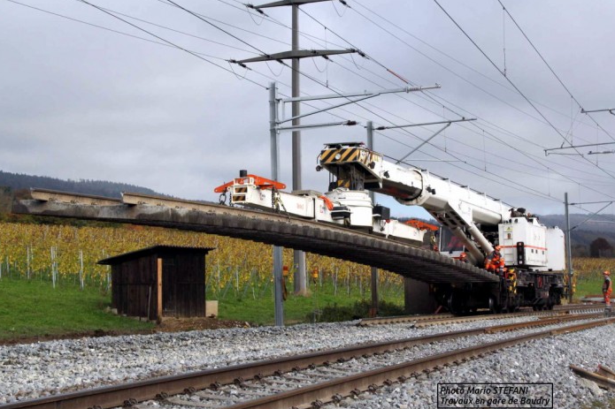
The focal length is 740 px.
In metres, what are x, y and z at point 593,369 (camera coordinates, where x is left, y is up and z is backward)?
(-4.56, -2.64, -11.63)

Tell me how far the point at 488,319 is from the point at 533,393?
43.8 ft

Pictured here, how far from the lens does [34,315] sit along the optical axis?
23.2m

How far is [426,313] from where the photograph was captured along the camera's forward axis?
2610 centimetres

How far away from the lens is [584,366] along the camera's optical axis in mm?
11891

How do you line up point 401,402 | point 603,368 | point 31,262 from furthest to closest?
point 31,262, point 603,368, point 401,402

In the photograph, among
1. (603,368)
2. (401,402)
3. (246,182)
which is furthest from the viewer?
(246,182)

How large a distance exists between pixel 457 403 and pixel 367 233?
10072mm

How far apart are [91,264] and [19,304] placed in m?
8.80

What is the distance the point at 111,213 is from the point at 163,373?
10.7 ft

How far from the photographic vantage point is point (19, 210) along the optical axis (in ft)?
36.3

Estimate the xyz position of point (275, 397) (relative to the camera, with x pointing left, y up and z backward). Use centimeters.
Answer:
(32, -192, -728)

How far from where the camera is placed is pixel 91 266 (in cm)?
3388

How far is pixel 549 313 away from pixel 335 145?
12.1 meters

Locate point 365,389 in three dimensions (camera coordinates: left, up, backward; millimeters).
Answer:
(-690, -2219, -8780)

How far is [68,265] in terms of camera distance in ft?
105

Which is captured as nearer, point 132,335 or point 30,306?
point 132,335

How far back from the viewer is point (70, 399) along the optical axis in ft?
23.4

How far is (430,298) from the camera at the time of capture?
86.4 ft

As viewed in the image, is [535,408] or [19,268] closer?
[535,408]

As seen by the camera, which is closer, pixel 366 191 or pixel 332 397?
pixel 332 397

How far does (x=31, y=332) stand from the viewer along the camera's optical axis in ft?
63.6

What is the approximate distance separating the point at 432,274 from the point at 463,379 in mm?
13292
